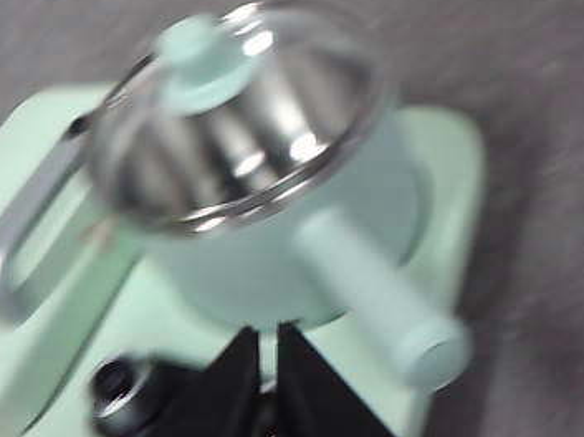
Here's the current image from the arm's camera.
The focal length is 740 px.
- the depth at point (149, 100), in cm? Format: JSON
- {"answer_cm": 38.7}
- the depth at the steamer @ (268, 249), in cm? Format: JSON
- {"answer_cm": 32.1}
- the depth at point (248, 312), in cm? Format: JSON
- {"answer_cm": 35.8}
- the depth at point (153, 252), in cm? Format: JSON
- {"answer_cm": 34.7}
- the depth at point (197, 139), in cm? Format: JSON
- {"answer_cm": 37.6}
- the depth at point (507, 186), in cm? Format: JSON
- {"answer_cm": 45.3}
